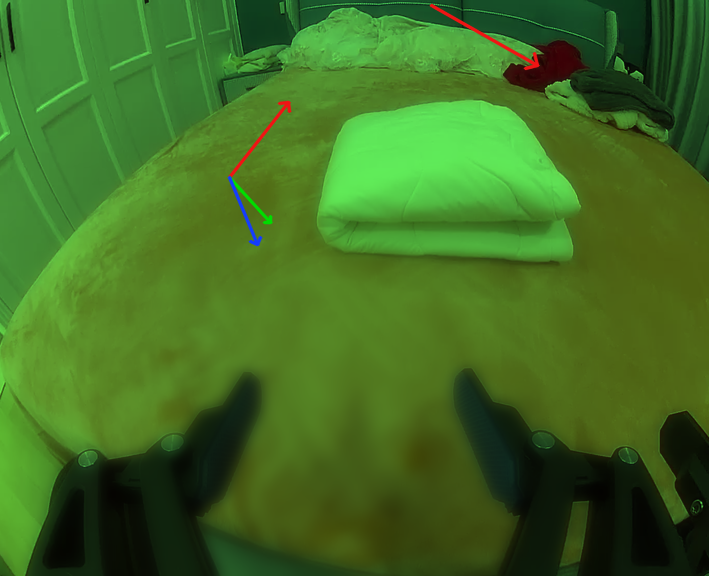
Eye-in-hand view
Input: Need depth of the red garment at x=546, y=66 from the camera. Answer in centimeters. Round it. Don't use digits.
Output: Ninety-five centimetres
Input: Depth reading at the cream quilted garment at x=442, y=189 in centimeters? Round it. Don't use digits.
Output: Twenty-six centimetres
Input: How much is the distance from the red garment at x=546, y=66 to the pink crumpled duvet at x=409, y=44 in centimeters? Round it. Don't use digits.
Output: Sixty-one centimetres
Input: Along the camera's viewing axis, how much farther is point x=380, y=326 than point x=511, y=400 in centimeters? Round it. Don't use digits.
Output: Five centimetres
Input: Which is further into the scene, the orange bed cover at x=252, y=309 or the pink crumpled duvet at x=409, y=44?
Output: The pink crumpled duvet
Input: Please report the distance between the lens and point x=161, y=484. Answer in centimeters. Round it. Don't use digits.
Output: Six centimetres
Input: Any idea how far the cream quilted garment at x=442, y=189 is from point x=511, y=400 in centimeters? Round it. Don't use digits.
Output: Eighteen centimetres
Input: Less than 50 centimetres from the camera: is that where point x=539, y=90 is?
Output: No
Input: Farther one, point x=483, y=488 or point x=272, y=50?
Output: Point x=272, y=50
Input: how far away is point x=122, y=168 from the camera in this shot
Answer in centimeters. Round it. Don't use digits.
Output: One hundred six centimetres
